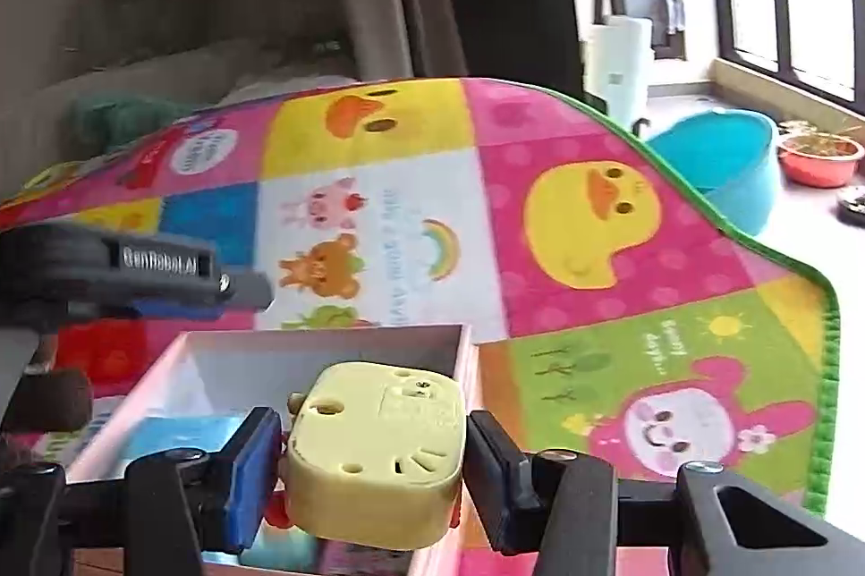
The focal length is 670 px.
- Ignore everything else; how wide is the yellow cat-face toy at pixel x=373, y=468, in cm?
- 3.2 cm
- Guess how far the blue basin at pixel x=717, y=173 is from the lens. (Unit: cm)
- 108.4 cm
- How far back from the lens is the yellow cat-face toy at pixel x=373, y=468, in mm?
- 115 mm
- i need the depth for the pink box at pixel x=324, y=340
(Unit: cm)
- 41.6 cm
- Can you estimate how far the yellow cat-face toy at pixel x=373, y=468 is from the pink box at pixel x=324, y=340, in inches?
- 11.9 in
